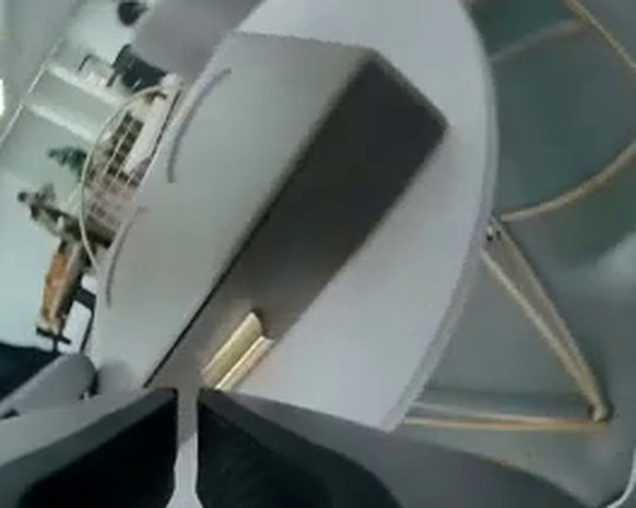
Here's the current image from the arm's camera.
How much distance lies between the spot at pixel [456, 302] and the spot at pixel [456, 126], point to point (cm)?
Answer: 6.2 cm
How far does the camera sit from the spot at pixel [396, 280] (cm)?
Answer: 13.6 cm
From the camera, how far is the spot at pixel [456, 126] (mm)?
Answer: 134 mm
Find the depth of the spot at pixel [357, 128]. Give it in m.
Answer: 0.118 m
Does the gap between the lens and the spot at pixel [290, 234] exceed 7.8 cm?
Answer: yes
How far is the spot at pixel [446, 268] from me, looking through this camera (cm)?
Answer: 12.5 cm
